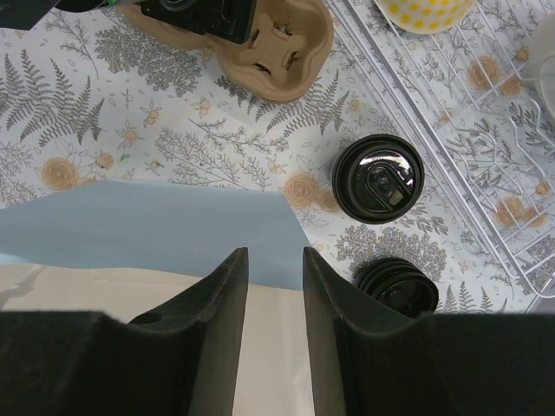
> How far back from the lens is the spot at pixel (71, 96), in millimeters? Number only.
387
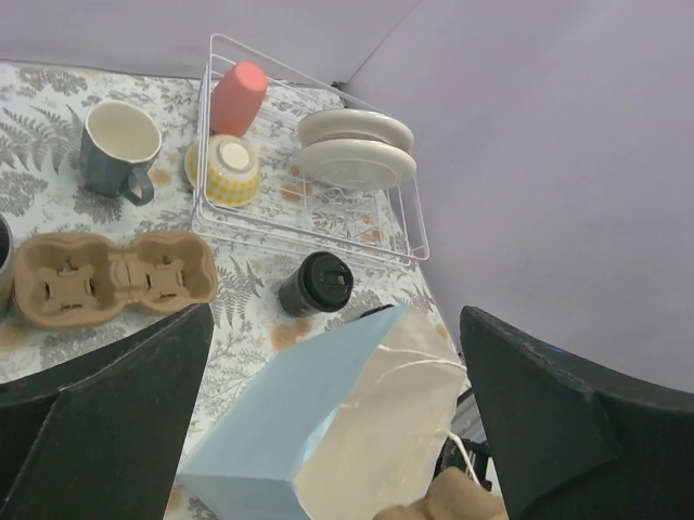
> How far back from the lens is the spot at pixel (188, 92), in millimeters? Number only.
710
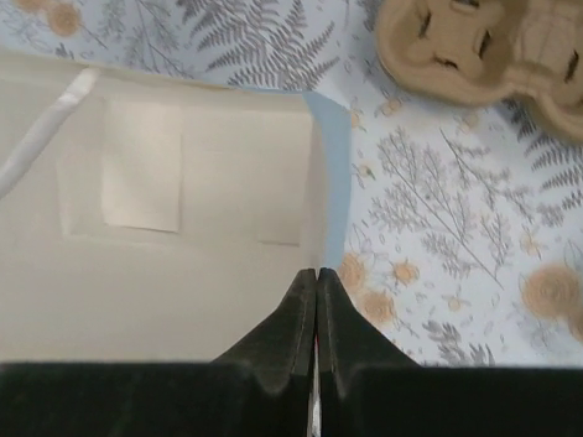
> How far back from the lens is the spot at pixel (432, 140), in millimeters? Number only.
383
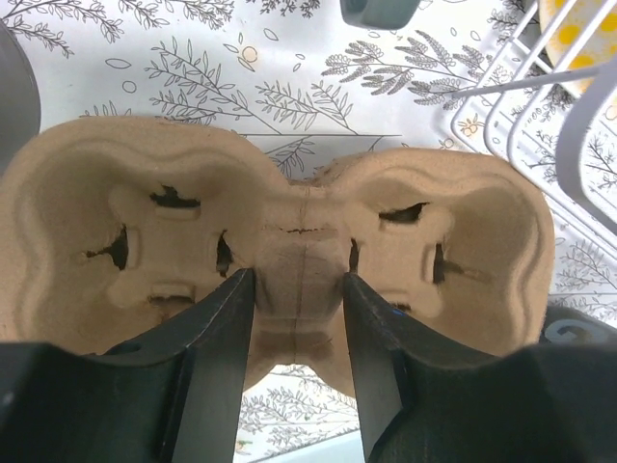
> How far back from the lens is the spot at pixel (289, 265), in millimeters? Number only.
145
